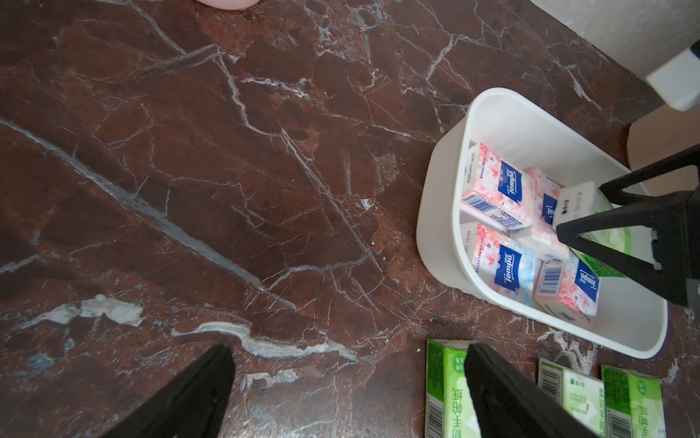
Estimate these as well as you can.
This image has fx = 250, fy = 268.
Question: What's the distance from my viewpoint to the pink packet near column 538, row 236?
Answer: 0.233 m.

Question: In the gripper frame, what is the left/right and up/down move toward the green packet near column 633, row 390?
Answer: Right 0.286 m / down 0.168 m.

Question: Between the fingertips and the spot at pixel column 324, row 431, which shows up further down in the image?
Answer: The spot at pixel column 324, row 431.

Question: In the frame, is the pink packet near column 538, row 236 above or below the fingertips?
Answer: Above.

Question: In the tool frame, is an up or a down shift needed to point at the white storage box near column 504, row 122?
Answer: Up.

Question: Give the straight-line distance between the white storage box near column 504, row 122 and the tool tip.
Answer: 0.239 m.

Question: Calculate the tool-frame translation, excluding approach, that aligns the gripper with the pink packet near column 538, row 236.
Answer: Right 0.180 m / down 0.032 m.

